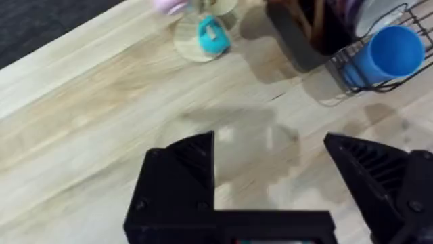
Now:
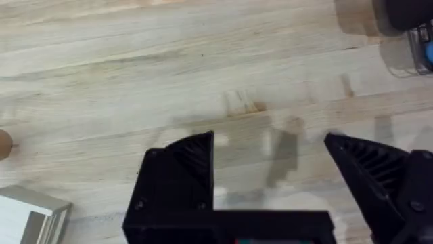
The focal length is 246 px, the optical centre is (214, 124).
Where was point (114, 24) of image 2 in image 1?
[50, 159]
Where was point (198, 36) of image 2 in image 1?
[132, 140]
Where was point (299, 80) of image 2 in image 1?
[241, 145]
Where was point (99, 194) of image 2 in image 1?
out of view
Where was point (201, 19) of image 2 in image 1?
[129, 123]
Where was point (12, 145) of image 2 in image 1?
out of view
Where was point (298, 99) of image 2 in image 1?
[247, 163]
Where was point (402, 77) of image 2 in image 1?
[334, 105]
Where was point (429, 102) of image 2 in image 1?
[368, 119]
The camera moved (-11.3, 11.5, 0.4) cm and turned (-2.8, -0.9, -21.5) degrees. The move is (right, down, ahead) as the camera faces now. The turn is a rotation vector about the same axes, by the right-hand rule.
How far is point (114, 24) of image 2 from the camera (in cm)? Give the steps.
Same point in image 1: (50, 159)
Lens distortion: small
Without the rotation = (50, 159) rotated by (2.8, 0.9, 21.5) degrees = (56, 86)
Shift in y = 86 − 24 = 62 px
Pixels from centre = 86 − 124 = -38 px
Depth = (focal length × move down − pixels from centre × move ahead) / shift = (246 × 11.5 − (-38) × 0.4) / 62 = (2829 − (-15.2)) / 62 = 2844.2 / 62 = 45.9 cm
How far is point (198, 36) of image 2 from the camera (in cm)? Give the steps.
Same point in image 1: (132, 140)
Lens distortion: small
Without the rotation = (132, 140) rotated by (2.8, 0.9, 21.5) degrees = (138, 98)
Shift in y = 98 − 36 = 62 px
Pixels from centre = 98 − 124 = -26 px
Depth = (focal length × move down − pixels from centre × move ahead) / shift = (246 × 11.5 − (-26) × 0.4) / 62 = (2829 − (-10.4)) / 62 = 2839.4 / 62 = 45.8 cm
